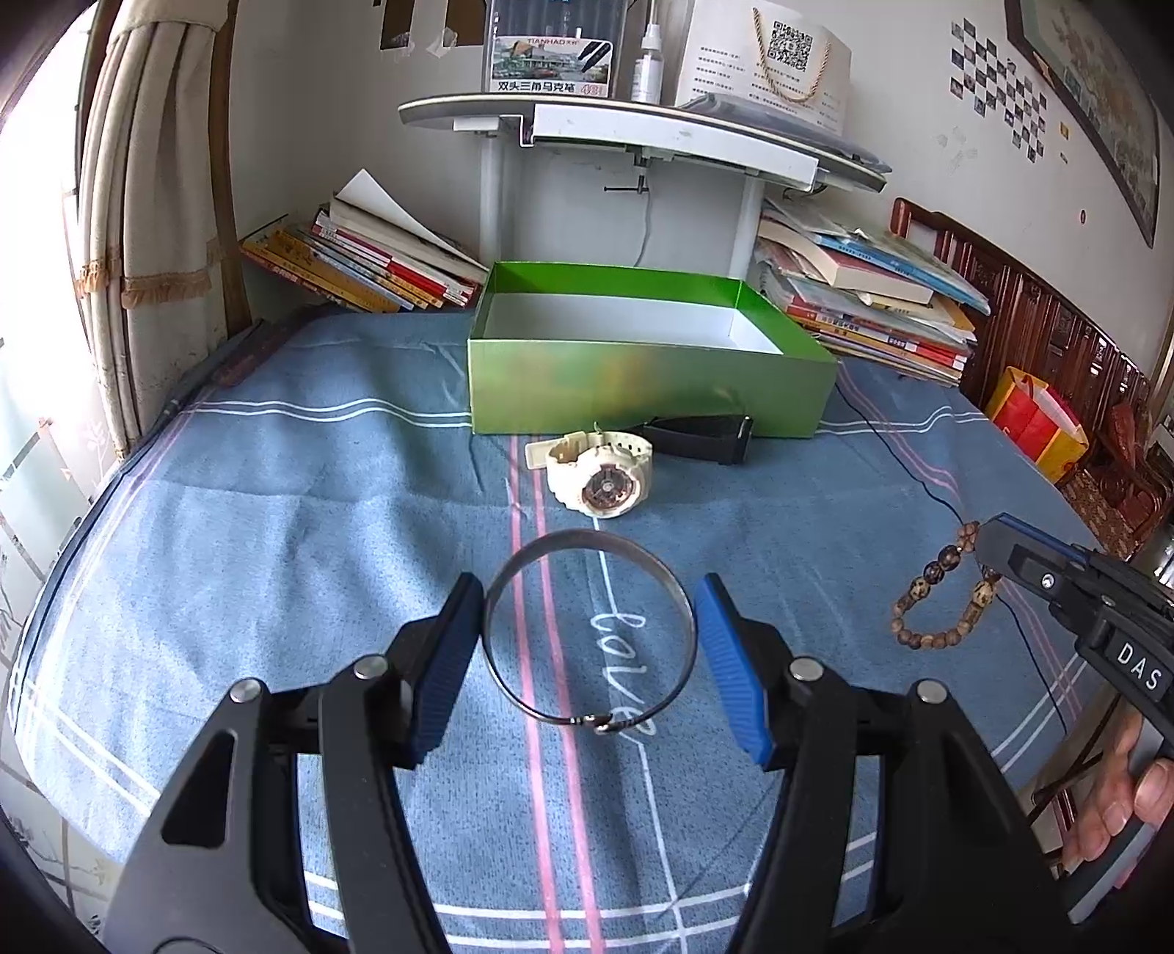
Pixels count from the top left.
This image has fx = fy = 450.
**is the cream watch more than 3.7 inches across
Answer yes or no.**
No.

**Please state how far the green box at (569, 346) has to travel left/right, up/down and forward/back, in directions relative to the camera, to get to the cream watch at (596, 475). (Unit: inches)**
Right 0.6 inches / down 3.1 inches / back 1.2 inches.

